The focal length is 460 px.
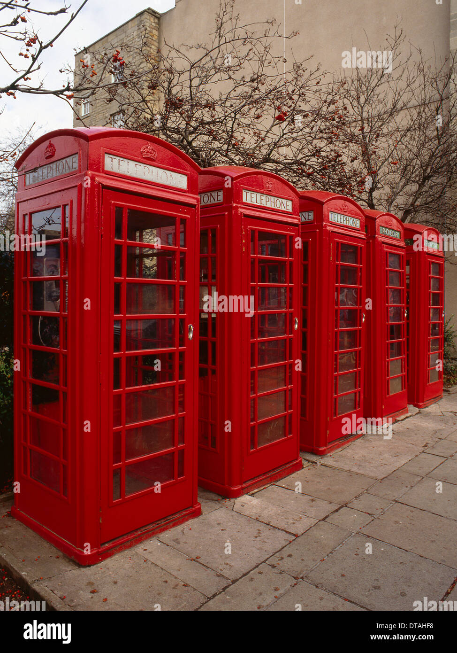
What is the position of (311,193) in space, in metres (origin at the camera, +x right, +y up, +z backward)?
(0.97, 1.56, -5.34)

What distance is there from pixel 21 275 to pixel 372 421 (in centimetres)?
479

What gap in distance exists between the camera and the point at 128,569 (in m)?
2.93

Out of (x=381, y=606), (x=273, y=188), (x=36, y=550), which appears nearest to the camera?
(x=381, y=606)

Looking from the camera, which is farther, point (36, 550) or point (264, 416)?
point (264, 416)

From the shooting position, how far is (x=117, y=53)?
169 inches

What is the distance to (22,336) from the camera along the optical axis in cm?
349

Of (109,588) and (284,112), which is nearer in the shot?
(109,588)

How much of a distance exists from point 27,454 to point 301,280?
3.01 m

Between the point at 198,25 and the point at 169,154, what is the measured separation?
13223mm

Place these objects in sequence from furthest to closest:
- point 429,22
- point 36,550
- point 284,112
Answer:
point 429,22, point 284,112, point 36,550

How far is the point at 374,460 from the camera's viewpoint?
16.7 feet

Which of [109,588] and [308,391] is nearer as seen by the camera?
[109,588]

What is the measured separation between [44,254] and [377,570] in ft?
10.2

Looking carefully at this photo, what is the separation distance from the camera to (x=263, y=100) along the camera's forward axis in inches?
273

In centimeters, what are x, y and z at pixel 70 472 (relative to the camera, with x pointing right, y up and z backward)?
(-104, -96, -301)

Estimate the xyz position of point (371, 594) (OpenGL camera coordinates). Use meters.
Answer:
(0.86, -1.62, -2.75)

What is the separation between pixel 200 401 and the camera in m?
4.26

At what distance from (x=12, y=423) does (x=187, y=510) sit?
1.94 meters

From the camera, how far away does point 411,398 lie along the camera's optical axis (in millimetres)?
7391

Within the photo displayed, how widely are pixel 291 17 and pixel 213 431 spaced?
1238 cm

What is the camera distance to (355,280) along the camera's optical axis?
222 inches
